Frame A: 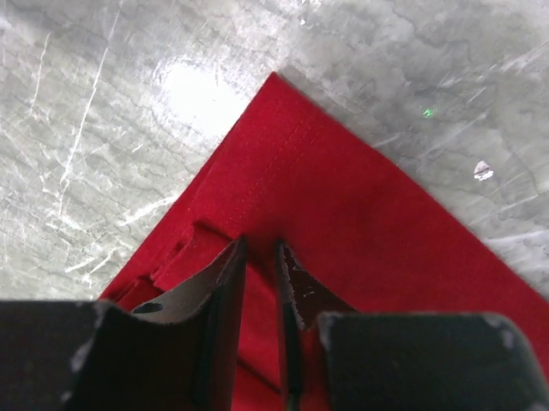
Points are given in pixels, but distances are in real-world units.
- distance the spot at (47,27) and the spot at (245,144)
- About 3.5 in
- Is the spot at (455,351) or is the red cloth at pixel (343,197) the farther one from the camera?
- The red cloth at pixel (343,197)
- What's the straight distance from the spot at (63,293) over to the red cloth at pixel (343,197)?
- About 6.9 in
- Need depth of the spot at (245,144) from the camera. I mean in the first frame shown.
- About 5.3 in
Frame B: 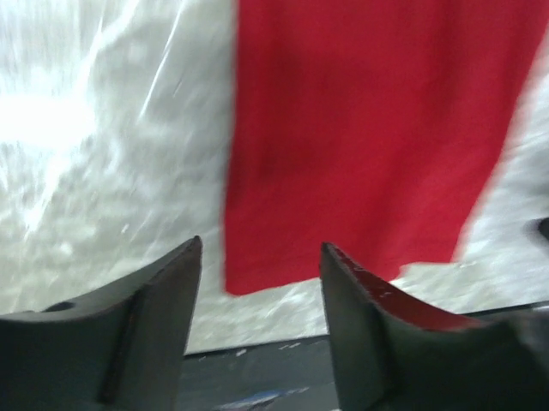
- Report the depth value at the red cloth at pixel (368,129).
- About 8.8 in
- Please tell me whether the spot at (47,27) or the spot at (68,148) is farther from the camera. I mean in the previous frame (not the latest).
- The spot at (68,148)
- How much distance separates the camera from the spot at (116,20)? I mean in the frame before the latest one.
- About 4.8 in
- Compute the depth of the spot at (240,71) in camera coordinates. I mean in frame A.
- About 4.8 in
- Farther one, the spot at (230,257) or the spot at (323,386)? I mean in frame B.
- The spot at (323,386)
